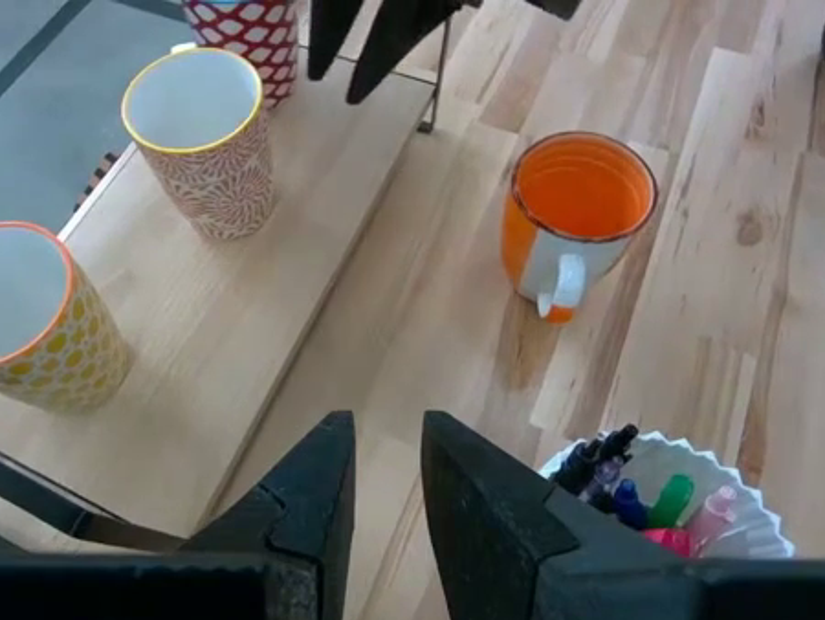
Input: If a line-scan sensor read this frame column by column starting from the right edge, which would it capture first, the orange-rimmed cup seen at <583, 195> or the yellow-rimmed cup seen at <193, 103>?
Output: the orange-rimmed cup
Input: Scanning sideways across the image, starting from which edge, left or right, would the orange-rimmed cup seen at <583, 195> turn up sooner?
Output: right
